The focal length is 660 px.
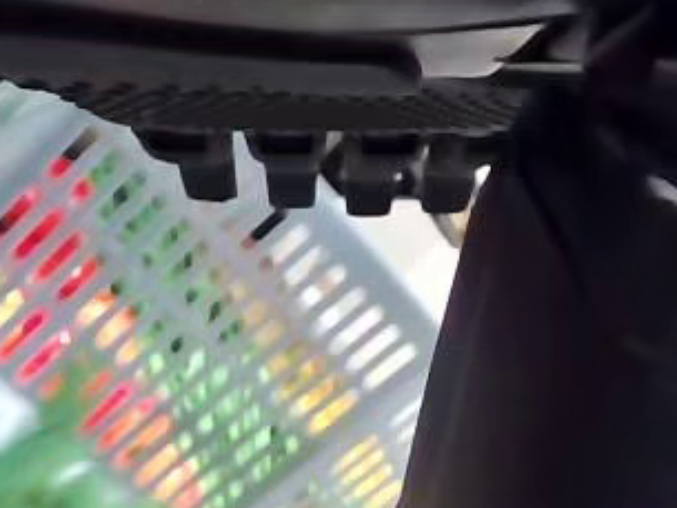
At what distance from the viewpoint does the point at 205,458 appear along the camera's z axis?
338mm

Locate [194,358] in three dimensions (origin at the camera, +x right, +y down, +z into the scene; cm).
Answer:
(-7.1, 5.1, 32.4)

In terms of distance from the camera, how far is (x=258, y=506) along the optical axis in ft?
1.129

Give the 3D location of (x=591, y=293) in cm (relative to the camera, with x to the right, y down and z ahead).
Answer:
(1.9, 0.3, 5.0)

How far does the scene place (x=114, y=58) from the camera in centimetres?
6.1

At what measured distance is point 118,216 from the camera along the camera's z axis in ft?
0.992

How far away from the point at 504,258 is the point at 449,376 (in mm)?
16

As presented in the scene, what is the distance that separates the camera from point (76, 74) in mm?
65

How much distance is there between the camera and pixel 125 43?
57 mm

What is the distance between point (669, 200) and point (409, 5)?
0.024 meters

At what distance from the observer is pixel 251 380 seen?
0.329m

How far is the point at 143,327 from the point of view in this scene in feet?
1.047

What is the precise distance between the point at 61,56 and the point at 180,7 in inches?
0.62

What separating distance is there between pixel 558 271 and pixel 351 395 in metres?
0.286

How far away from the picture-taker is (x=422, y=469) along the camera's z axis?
0.076 m

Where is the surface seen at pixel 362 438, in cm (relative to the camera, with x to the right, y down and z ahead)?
(1.2, 9.4, 33.7)

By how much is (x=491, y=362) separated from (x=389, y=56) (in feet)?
0.096
